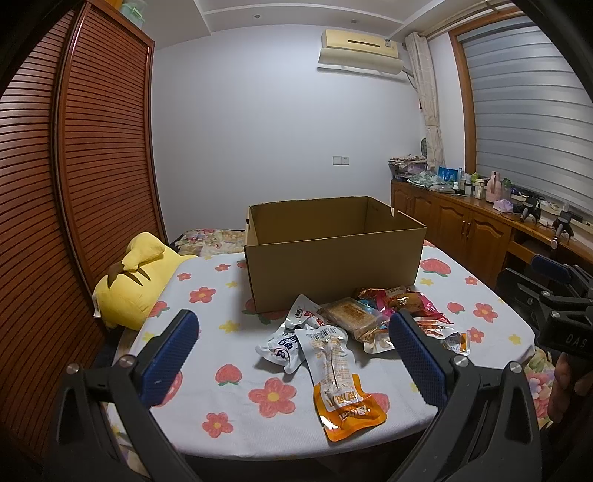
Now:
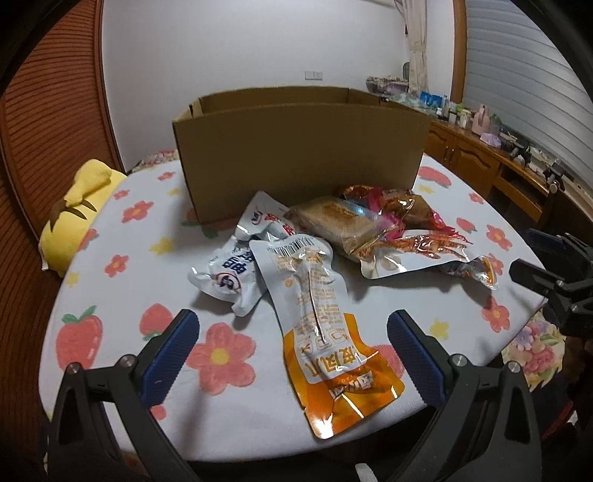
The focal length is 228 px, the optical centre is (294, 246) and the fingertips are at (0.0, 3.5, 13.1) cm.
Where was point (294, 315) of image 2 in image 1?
[321, 374]
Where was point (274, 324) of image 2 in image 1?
[308, 379]
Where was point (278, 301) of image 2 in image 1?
[312, 366]
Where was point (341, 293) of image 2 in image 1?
[351, 362]
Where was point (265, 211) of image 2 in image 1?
[304, 308]
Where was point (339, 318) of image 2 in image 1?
[348, 376]
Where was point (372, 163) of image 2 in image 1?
[382, 269]
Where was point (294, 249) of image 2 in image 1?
[323, 335]
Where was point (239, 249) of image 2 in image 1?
[287, 333]
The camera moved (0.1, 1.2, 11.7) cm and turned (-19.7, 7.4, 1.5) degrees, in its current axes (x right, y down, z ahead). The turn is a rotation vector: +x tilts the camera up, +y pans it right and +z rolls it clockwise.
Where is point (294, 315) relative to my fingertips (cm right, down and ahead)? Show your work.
Same point in image 1: (321, 374)
Lens distortion: too large to triangulate
Depth by eye ≈ 15.5 cm
Right of the camera ≈ 0.0 cm
Down from the camera ≈ 4.9 cm
From the fingertips = (right, down, depth) - fingertips = (0.0, 4.9, 15.5) - (0.0, 3.5, 13.1) = (0.0, 1.4, 2.4) cm
Is that point where the fingertips would close? no
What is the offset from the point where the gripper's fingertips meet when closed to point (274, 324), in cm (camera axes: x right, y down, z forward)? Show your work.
Same point in image 1: (308, 379)
Lens distortion: too large to triangulate
Depth by eye ≈ 16.2 cm
Right of the camera ≈ -1.5 cm
Down from the camera ≈ 5.8 cm
From the fingertips = (right, down, depth) - fingertips = (-1.5, 5.8, 16.2) - (0.0, 3.5, 13.1) = (-1.5, 2.3, 3.1) cm
Is that point where the fingertips would close? no
